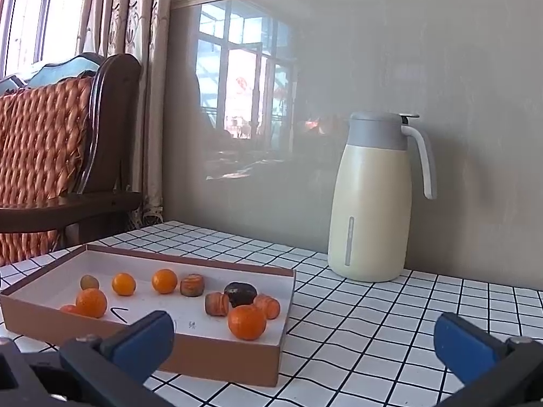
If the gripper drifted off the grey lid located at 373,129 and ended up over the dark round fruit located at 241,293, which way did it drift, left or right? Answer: left
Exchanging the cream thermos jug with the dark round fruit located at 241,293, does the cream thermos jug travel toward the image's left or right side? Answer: left
